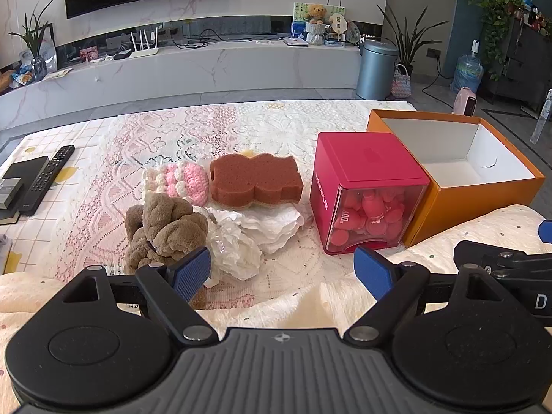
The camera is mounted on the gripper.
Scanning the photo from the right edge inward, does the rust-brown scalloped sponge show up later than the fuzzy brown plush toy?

No.

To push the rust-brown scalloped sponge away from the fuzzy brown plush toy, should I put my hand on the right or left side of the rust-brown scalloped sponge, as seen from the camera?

Left.

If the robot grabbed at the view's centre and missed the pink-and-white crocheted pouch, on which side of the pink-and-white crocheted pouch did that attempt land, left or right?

Right.

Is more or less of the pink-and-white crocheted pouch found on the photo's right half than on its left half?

Less.

